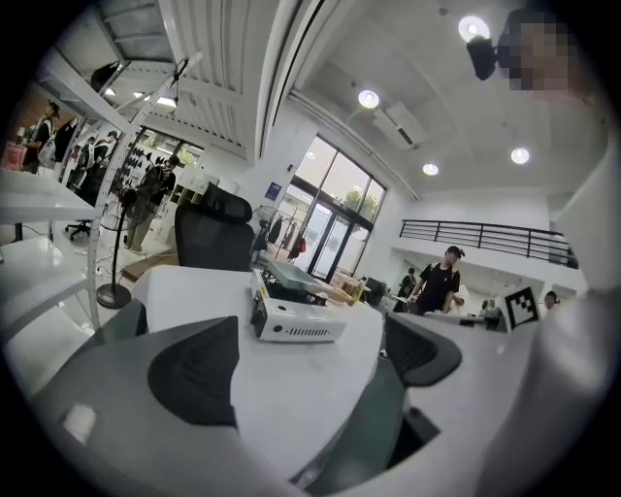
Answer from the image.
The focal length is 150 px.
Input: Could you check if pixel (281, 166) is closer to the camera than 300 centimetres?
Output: No
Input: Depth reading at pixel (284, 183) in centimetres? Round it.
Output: 364
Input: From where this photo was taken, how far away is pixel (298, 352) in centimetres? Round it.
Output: 31
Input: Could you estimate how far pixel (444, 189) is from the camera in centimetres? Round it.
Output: 426
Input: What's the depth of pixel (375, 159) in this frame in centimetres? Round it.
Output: 436
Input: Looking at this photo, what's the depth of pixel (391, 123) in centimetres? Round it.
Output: 315
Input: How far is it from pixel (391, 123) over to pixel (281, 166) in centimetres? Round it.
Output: 339
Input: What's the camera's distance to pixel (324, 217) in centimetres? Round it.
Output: 456
